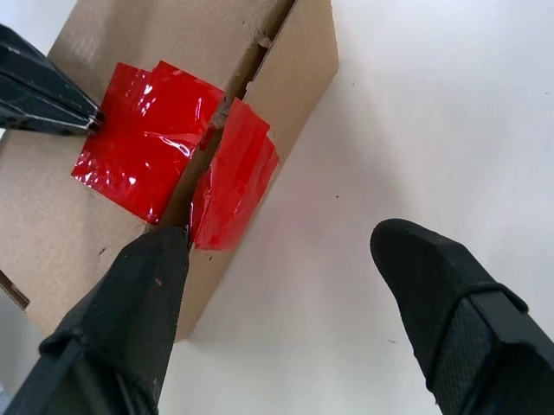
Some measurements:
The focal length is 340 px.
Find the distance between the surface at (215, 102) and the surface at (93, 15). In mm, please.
~71 millimeters
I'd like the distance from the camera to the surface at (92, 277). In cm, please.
Looks like 10.5 centimeters.
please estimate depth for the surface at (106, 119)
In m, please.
It's about 0.111 meters away.
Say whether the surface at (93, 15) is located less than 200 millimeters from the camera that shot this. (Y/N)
Y.
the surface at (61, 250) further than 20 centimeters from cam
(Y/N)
N.
